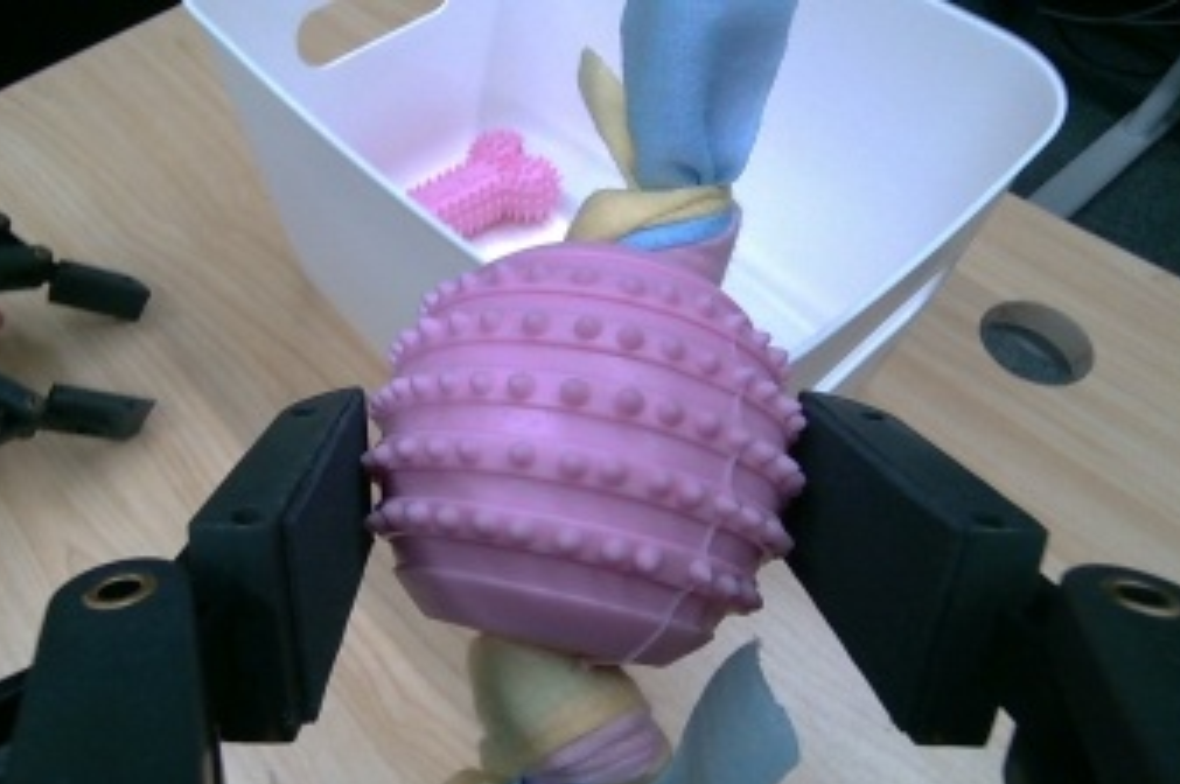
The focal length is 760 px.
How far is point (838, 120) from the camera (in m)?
0.289
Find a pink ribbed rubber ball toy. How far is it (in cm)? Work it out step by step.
Pixel: (586, 411)
Opposite edges: (536, 641), (637, 255)
Span in pixels = √((637 - 536)² + (641 - 255)²) = 399 px
Physical span ≈ 4.4 cm
Depth = focal length × physical span / span in pixels = 760 × 4.4 / 399 = 8.4 cm
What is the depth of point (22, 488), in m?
0.327
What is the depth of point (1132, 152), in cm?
131.0
